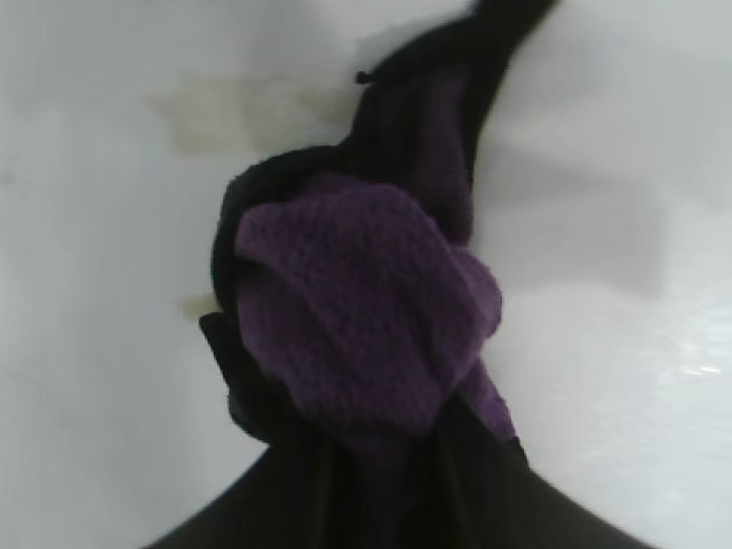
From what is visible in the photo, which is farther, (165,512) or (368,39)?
(165,512)

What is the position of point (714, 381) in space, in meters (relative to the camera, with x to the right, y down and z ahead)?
(0.090, 0.032, 0.155)

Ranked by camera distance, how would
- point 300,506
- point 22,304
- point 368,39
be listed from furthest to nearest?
point 22,304 > point 368,39 > point 300,506

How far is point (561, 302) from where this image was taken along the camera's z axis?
0.153 metres

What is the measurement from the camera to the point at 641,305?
0.153 m

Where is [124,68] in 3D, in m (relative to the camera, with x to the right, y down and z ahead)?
(-0.063, -0.050, 0.152)

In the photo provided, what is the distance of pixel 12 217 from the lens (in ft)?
0.557

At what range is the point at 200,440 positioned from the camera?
180 mm

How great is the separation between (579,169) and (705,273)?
0.042 m

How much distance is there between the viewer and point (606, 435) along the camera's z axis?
0.162 metres

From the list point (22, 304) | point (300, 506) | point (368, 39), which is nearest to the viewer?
point (300, 506)

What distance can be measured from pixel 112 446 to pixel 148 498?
20 mm

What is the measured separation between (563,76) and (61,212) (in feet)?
0.456

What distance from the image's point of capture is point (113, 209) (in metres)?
0.163

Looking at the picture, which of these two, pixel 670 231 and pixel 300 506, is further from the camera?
pixel 670 231

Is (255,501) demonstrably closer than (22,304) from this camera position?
Yes

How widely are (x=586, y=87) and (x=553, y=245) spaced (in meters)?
0.039

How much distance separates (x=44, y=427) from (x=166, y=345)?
0.055m

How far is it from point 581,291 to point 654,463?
0.176ft

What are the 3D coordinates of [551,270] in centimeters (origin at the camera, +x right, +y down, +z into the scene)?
(4.7, 0.2, 15.2)

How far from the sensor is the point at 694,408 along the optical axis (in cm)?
15.7

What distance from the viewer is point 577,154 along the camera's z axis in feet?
0.478

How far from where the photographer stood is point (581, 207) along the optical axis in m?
0.148
